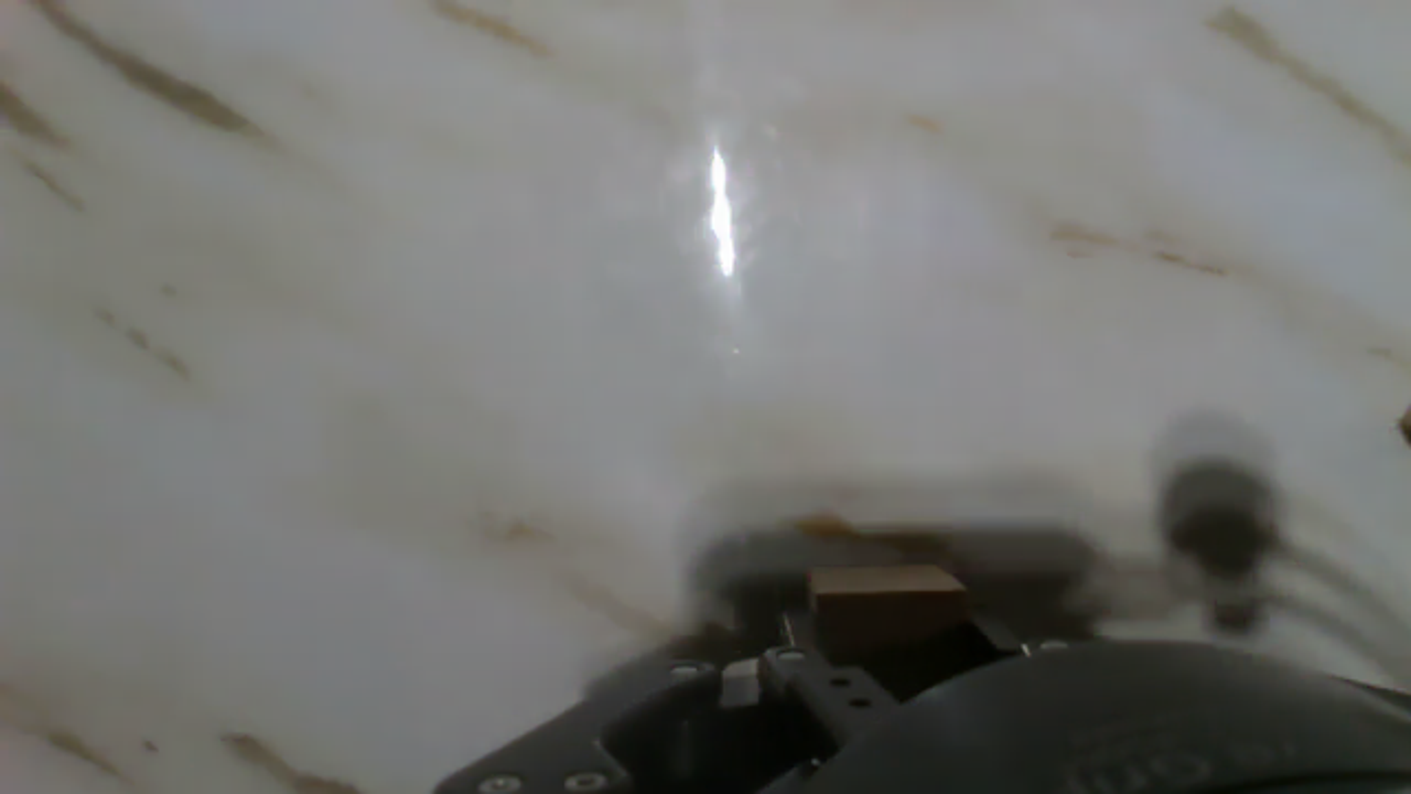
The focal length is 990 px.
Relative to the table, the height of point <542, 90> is 0.0 centimetres.
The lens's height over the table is 24.0 centimetres.
